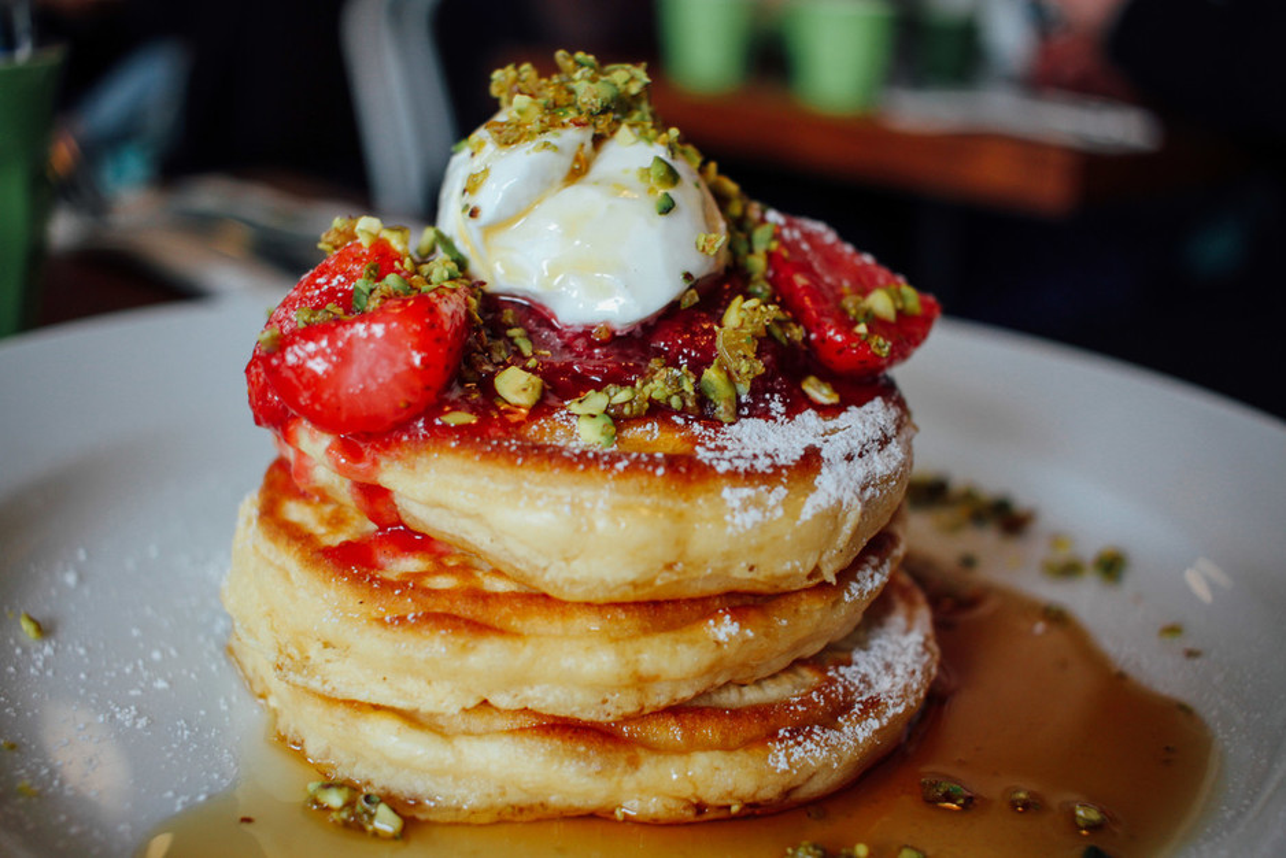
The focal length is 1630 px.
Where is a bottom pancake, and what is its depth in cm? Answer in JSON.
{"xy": [631, 754], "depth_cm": 24.8}
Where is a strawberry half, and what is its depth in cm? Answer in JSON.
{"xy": [355, 350], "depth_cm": 23.3}
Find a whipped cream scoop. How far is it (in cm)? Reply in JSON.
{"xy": [583, 224], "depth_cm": 25.0}
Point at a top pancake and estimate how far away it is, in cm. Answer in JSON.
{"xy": [635, 496], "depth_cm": 23.6}
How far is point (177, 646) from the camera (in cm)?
28.2
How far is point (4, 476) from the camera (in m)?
0.312
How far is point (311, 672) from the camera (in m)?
0.248
